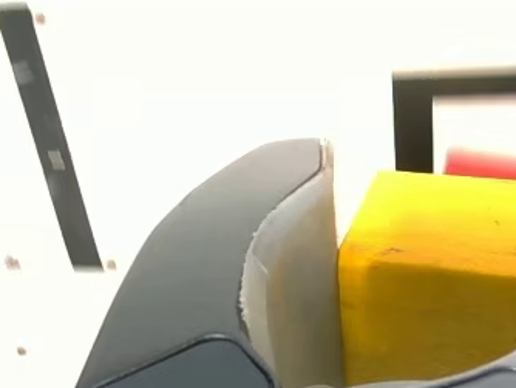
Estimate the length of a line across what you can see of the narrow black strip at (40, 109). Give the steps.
Real size ≈ 14.5 cm
Edges: (11, 5), (84, 267)
Size in pixels = √((84 − 11)² + (267 − 5)²) = 272 px
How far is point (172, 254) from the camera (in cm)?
8.7
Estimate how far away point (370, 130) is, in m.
0.283
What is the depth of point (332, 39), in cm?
26.8
